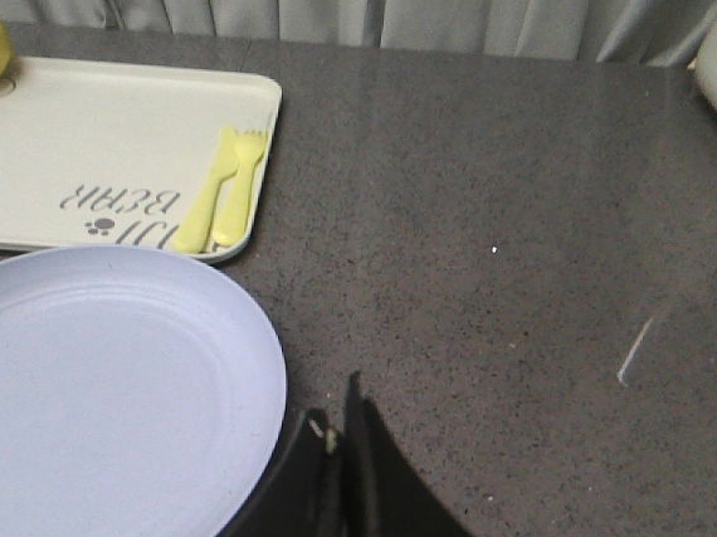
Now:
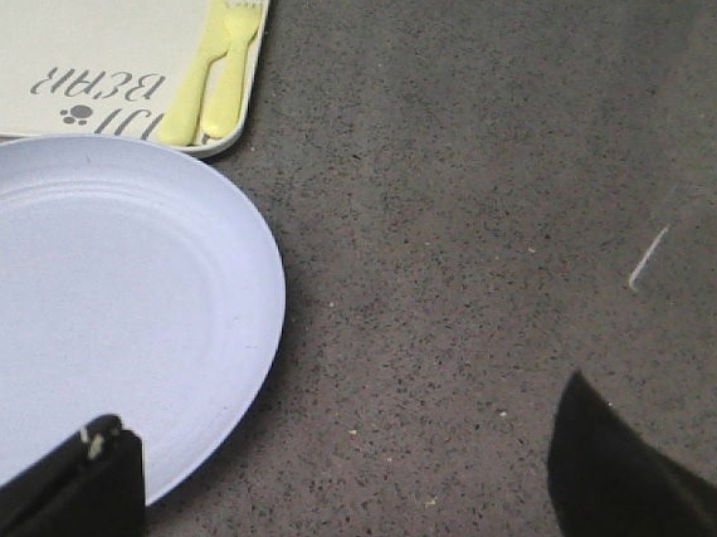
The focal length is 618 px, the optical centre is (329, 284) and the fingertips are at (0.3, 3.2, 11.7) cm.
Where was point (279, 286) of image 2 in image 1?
[281, 378]
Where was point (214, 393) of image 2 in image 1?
[219, 479]
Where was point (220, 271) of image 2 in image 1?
[227, 364]
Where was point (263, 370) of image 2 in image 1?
[265, 457]
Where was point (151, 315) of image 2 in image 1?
[162, 406]
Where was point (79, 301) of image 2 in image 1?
[97, 394]
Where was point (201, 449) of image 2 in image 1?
[207, 531]
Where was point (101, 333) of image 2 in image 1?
[116, 424]
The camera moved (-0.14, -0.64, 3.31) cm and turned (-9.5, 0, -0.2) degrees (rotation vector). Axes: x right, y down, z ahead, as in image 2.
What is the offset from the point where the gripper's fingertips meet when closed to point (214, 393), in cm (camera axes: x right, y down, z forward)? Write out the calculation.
Same point in image 1: (219, 479)
Lens distortion: small, but there's too little parallax to triangulate reliably
Depth ≈ 28.5 cm
Right of the camera = (x - centre x) × depth / focal length = (214 - 329) × 28.5 / 618 = -5.3 cm
Down from the camera = (y - centre y) × depth / focal length = (393 - 284) × 28.5 / 618 = 5.0 cm
Offset = (right, down, depth) - fingertips = (-5.3, 5.0, 28.5) - (0.3, 3.2, 11.7) = (-5.6, 1.8, 16.8) cm
Would closing now pinch that exact spot? no
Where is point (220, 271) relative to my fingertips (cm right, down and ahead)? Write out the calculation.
Same point in image 1: (227, 364)
Lens distortion: small
With the camera's turn undone = (227, 364) rotated by (9.5, 0, 0.2) degrees = (228, 261)
Shift in y = 261 - 271 = -10 px
Pixels from centre = 261 - 284 = -23 px
Depth = (focal length × move down - pixels from centre × move ahead) / shift = (618 × (-0.64) - (-23) × 3.31) / (-10) = (-395.52 - (-76.13)) / (-10) = -319.39 / (-10) = 31.9 cm
Right of the camera = (x - centre x) × depth / focal length = (220 - 329) × 31.9 / 618 = -5.6 cm
Down from the camera = (y - centre y) × depth / focal length = (271 - 284) × 31.9 / 618 = -0.7 cm
Offset = (right, down, depth) - fingertips = (-5.6, -0.7, 31.9) - (0.3, 3.2, 11.7) = (-5.9, -3.9, 20.2) cm
Would closing now pinch that exact spot? no
